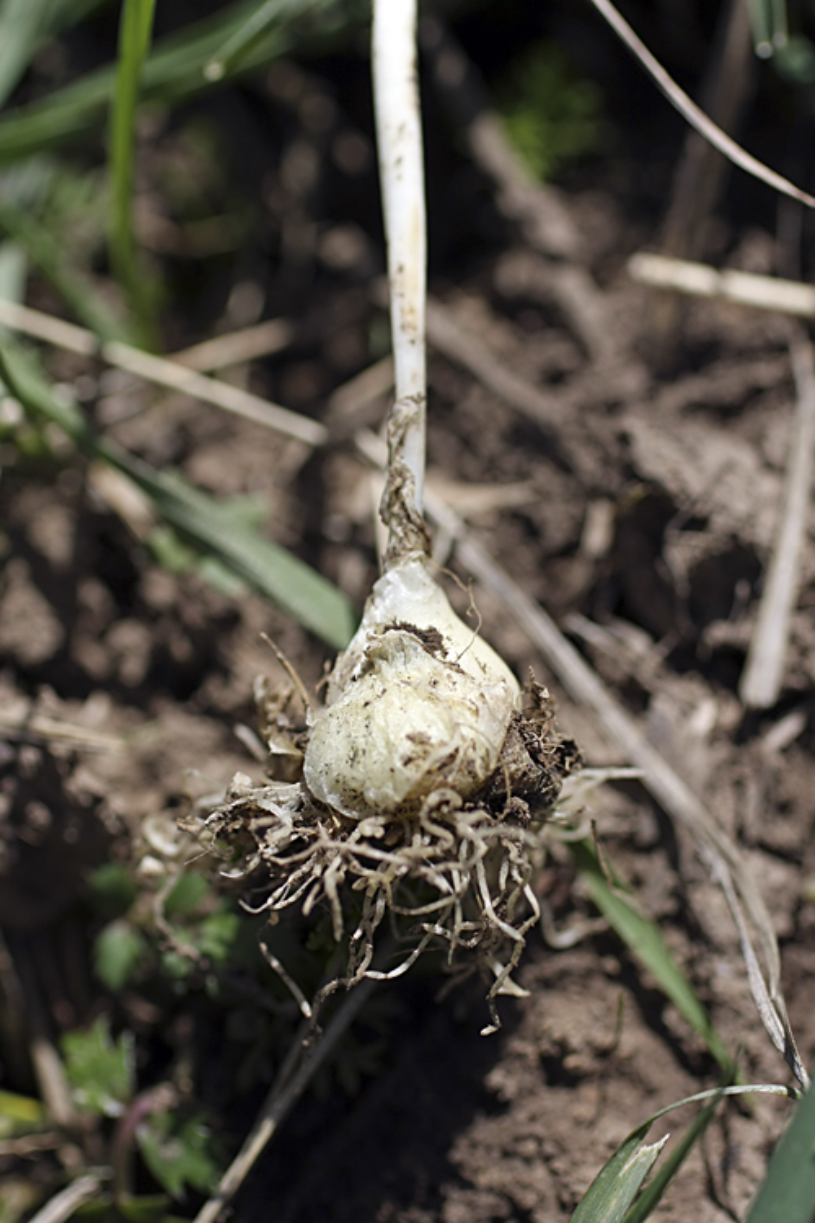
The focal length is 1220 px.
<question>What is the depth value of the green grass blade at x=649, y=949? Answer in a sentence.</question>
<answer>Looking through the camera, the green grass blade at x=649, y=949 is about 13.7 cm away.</answer>
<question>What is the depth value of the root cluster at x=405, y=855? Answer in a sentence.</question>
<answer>Looking through the camera, the root cluster at x=405, y=855 is about 11.8 cm away.</answer>
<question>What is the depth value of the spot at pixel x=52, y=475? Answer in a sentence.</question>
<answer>Looking through the camera, the spot at pixel x=52, y=475 is about 17.7 cm away.</answer>
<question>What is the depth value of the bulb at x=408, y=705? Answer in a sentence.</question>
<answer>Looking through the camera, the bulb at x=408, y=705 is about 12.2 cm away.</answer>
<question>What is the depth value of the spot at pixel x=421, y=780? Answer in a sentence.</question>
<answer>Looking through the camera, the spot at pixel x=421, y=780 is about 12.0 cm away.</answer>
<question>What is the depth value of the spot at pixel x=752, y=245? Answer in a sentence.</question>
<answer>Looking through the camera, the spot at pixel x=752, y=245 is about 18.6 cm away.</answer>
